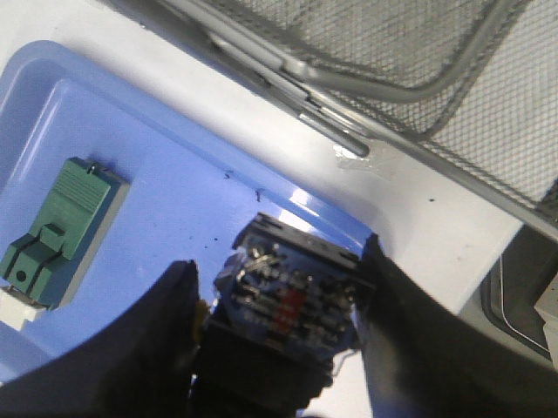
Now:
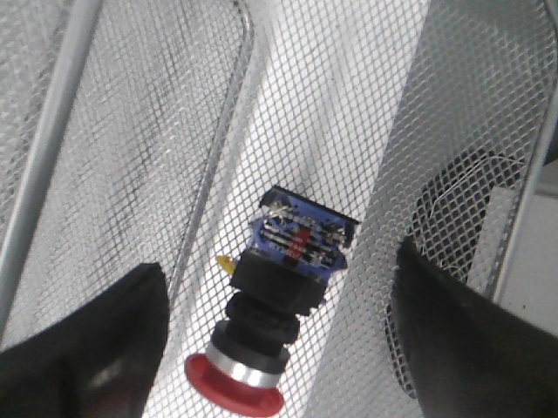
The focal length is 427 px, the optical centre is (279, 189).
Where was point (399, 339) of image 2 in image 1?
on the gripper
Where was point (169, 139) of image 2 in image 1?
out of view
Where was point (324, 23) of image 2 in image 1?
out of view
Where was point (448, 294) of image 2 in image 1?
on the gripper
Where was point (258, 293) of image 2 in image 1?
moved
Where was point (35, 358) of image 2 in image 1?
on the gripper
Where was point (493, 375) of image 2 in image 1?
on the gripper
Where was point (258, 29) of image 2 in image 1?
out of view
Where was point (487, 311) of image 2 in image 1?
on the gripper
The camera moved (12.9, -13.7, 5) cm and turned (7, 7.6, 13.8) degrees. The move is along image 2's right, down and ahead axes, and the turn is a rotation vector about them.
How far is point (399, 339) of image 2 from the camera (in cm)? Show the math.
Match in image 1: it moves with the camera, so can't triangulate
Depth ≈ 11.4 cm
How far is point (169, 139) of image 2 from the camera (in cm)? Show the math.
Match in image 1: out of view, so can't triangulate
Depth ≈ 26.2 cm
